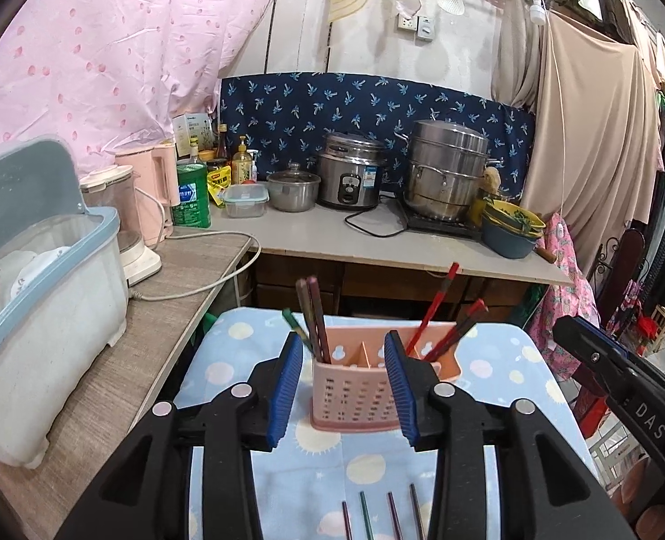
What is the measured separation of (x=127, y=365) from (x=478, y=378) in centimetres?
56.6

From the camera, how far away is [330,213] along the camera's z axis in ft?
3.067

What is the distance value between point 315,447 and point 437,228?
76.4 centimetres

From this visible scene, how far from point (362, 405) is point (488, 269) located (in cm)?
60.6

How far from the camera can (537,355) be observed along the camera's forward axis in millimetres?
454

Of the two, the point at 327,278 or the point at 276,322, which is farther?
the point at 327,278

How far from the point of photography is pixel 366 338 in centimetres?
32.4

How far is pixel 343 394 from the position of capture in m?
0.287

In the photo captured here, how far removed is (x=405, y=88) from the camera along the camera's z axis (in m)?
0.932

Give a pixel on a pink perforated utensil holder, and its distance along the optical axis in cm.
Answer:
[359,386], 27.7 cm

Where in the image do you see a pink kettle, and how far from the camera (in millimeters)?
(150, 190), 523 millimeters

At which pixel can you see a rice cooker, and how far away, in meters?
(351, 176), 0.888 meters

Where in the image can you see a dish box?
[45, 298]

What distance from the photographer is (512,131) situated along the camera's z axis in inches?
36.14

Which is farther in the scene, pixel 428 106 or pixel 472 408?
pixel 428 106

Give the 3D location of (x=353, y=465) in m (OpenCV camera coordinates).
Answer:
(0.024, 0.249, 0.286)

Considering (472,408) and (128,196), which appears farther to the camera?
(128,196)

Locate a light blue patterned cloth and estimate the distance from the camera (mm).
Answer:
(306,476), 270 mm

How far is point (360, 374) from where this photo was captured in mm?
264

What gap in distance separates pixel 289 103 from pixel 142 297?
0.974 meters

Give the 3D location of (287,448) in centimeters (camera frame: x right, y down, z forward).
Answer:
(-6.1, 23.3, 30.2)

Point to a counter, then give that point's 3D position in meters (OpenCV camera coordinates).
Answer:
(333,239), at (0.002, -0.083, 0.757)

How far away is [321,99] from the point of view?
38.91 inches
